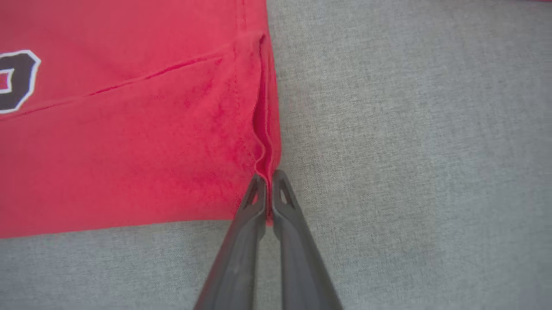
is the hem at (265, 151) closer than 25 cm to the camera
yes
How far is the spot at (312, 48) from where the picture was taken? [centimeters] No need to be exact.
12
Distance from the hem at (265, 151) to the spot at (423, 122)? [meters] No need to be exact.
0.09
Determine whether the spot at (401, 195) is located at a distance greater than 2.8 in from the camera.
yes
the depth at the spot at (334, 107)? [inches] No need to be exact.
5
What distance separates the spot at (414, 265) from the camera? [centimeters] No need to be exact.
11
